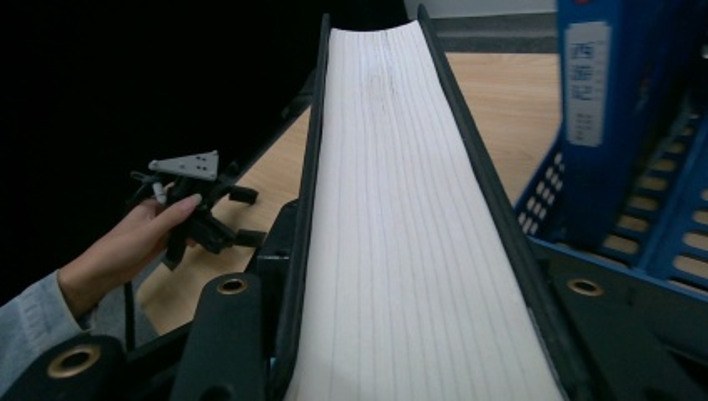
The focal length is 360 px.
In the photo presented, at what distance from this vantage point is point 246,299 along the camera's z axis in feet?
0.214

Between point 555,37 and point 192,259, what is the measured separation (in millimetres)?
1563

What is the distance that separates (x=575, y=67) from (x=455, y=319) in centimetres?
19.4

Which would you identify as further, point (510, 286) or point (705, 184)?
point (705, 184)

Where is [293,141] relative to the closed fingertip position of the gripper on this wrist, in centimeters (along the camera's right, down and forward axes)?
(-11.3, -10.9, 51.7)

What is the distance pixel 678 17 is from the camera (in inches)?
8.78

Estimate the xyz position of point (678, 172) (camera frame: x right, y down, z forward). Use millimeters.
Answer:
(289, -24, 319)

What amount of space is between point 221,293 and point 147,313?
53.1 cm

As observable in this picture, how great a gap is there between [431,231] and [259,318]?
1.57 inches

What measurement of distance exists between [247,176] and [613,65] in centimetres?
53.3

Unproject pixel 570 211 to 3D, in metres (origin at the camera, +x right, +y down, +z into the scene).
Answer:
(0.174, 0.009, 0.290)

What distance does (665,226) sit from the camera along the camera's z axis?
0.966 ft

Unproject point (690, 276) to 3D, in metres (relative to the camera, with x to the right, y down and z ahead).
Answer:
(0.252, 0.057, 0.269)

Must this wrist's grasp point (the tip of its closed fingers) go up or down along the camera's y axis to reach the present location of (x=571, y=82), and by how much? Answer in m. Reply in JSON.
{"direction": "up", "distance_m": 0.074}

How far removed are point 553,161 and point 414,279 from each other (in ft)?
0.907

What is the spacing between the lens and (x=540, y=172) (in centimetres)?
28.5

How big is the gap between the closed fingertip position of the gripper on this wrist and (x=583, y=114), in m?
0.177

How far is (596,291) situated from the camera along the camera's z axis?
0.217 feet

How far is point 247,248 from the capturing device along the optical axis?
504 millimetres

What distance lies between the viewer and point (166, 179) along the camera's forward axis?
44.2 centimetres

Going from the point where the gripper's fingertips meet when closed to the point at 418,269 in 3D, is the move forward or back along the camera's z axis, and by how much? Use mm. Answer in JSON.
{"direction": "back", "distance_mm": 40}

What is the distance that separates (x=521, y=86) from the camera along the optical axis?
478 mm

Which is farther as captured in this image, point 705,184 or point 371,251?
point 705,184

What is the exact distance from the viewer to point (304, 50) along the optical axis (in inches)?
67.16

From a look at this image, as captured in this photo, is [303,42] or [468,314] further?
[303,42]

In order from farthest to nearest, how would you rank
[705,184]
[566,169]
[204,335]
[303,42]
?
1. [303,42]
2. [705,184]
3. [566,169]
4. [204,335]

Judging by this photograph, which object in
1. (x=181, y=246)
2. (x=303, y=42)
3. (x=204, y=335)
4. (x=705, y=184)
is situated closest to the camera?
(x=204, y=335)
